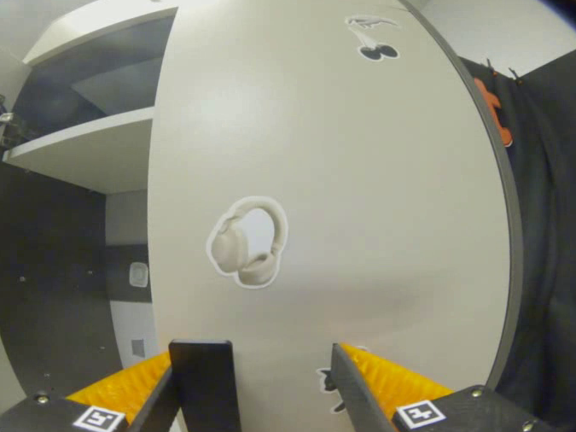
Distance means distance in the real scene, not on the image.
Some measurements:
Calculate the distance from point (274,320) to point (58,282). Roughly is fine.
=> 36 centimetres.
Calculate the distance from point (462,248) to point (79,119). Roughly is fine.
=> 54 centimetres.
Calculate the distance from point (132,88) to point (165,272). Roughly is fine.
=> 39 centimetres.
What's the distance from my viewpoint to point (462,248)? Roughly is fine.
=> 16 centimetres.
